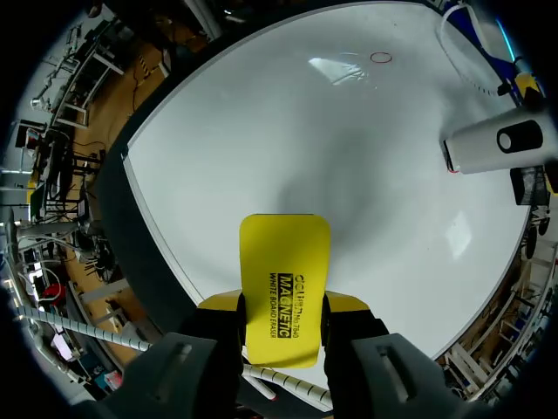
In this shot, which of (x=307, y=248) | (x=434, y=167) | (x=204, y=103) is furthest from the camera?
(x=204, y=103)

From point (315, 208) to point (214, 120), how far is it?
0.485ft

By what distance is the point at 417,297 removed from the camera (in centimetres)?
15.7

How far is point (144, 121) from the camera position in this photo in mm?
197

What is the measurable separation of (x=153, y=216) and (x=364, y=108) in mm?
282

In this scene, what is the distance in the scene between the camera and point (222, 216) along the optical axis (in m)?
0.18

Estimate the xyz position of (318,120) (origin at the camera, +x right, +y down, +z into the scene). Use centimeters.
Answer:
(3.5, -9.5, 16.7)

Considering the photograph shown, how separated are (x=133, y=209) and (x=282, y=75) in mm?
266

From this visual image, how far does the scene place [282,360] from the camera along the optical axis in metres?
0.09

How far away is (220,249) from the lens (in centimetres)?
18.2

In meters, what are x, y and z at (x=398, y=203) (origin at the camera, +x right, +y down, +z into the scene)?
(0.115, -0.010, 0.159)

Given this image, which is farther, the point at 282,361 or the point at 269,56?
the point at 269,56

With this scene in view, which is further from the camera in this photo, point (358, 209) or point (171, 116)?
point (171, 116)

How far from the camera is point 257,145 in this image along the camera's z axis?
0.574 feet

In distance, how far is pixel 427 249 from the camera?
0.15 metres

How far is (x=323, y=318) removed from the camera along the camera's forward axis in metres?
0.09

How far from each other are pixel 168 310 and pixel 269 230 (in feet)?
0.75
